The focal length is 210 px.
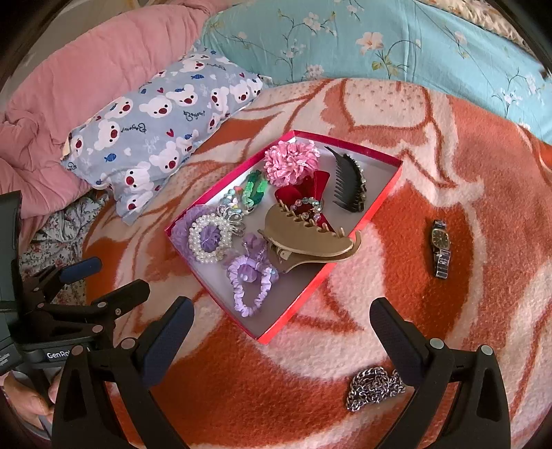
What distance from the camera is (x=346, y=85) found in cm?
38.5

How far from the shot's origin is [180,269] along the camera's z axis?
0.25m

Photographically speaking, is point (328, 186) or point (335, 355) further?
point (328, 186)

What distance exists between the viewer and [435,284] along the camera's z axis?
0.18 metres

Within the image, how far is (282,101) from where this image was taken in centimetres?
46.3

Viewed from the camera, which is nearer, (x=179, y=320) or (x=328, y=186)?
(x=179, y=320)

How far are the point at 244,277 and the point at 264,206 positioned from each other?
120 millimetres

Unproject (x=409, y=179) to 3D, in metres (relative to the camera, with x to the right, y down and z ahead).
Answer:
(0.191, -0.087, 0.266)

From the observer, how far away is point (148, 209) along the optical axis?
0.38 m

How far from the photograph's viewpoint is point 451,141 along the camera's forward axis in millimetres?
275

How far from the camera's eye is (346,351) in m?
0.16

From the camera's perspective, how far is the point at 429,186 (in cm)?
25.5

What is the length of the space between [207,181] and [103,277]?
0.28 m

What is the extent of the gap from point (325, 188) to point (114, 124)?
1.475ft

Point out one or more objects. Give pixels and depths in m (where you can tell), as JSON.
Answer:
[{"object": "silver chain", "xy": [374, 387]}, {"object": "pink quilt", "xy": [86, 69]}, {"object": "teal floral quilt", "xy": [380, 38]}, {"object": "red box", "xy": [330, 241], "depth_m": 0.170}, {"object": "wristwatch", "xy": [440, 247], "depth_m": 0.198}]

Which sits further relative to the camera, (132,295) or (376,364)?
(376,364)

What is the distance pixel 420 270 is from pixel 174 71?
25.29 inches

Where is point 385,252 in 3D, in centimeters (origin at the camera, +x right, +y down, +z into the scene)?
(11.4, 1.6, 21.1)
